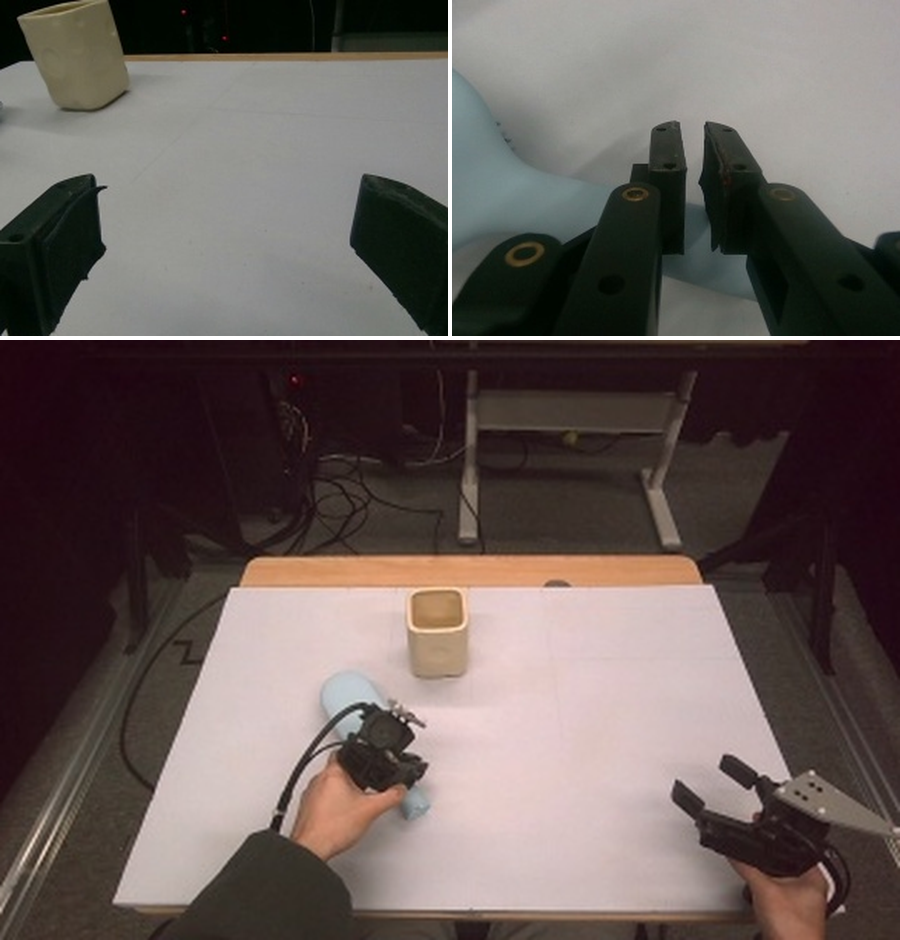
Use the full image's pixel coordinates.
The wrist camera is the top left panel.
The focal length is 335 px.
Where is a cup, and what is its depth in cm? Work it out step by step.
Location: (79, 52)
Endpoints: (39, 67), (120, 44)
Apparent size = √((120 − 39)² + (67 − 44)²) = 84 px
Physical size ≈ 9.5 cm
Distance = focal length × physical size ÷ apparent size = 335 × 9.5 ÷ 84 = 37.9 cm
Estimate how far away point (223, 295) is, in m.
0.168
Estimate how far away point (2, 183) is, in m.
0.293
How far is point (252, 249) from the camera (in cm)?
18.8
